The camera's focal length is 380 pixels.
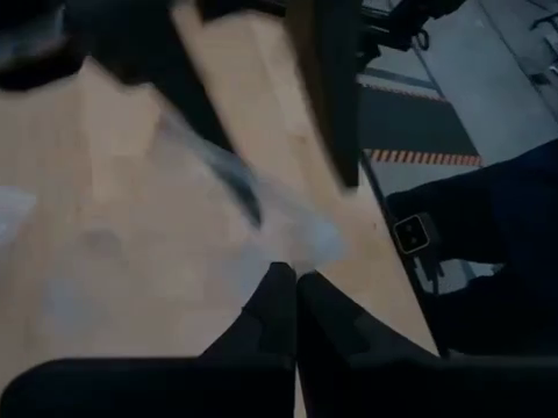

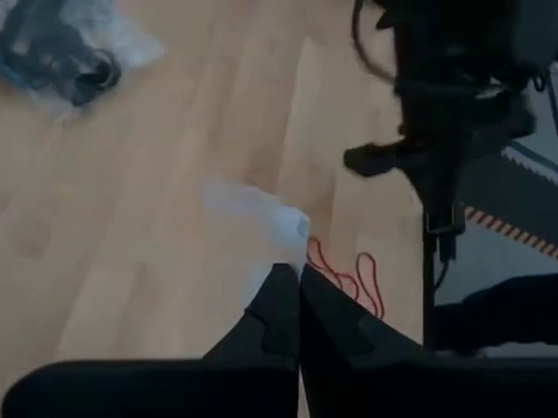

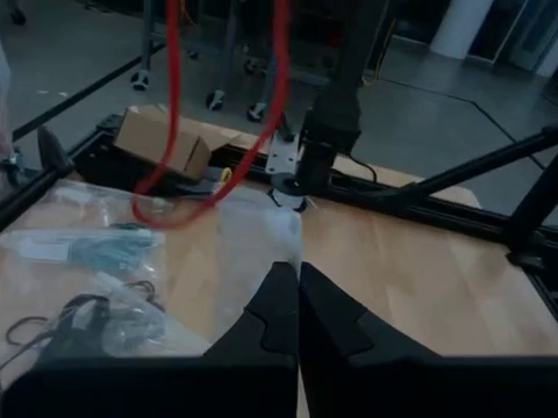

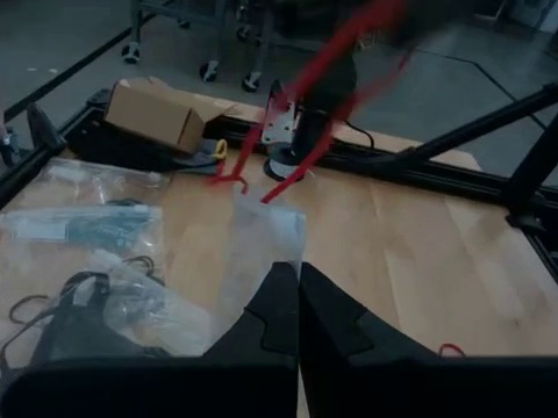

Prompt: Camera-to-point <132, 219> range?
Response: 17.0 inches, roughly.

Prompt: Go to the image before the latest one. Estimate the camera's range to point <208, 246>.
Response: About 19.0 inches.

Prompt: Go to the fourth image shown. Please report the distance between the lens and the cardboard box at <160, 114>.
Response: Depth: 18.4 inches.

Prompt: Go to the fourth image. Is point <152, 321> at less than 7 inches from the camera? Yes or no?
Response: no

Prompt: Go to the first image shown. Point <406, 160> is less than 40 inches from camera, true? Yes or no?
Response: no

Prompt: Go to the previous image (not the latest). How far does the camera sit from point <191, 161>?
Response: Approximately 19.2 inches.

